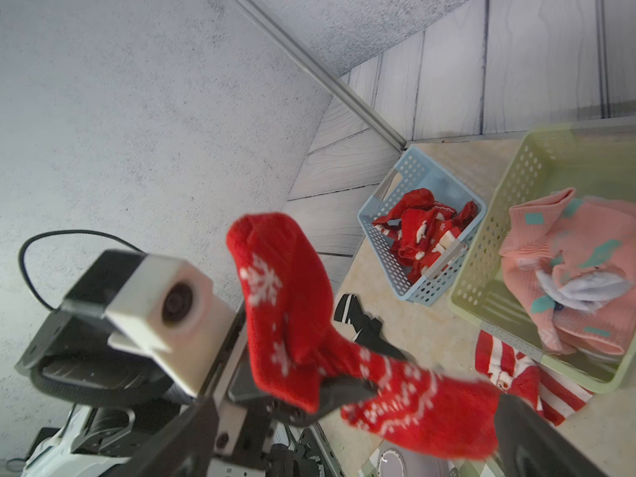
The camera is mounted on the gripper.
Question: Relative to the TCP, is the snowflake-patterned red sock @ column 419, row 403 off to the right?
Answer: yep

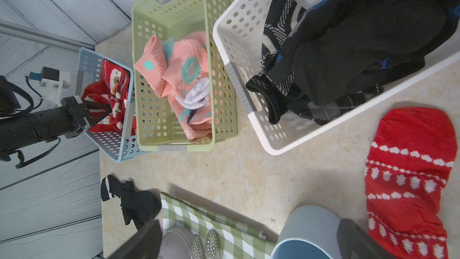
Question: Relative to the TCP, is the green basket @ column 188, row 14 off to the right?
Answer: nope

